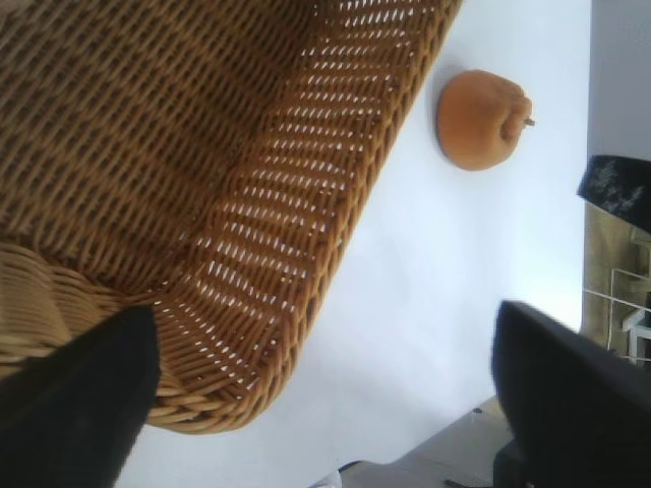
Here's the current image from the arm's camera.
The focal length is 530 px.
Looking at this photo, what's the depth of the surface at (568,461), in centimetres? Approx. 9.3 cm.
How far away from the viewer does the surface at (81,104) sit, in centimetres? Approx. 23.4 cm.
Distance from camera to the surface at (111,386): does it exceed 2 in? Yes.
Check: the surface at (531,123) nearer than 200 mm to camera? No.
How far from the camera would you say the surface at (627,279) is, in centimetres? Approx. 249.4 cm.
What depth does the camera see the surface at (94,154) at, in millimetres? Approx. 241 mm.
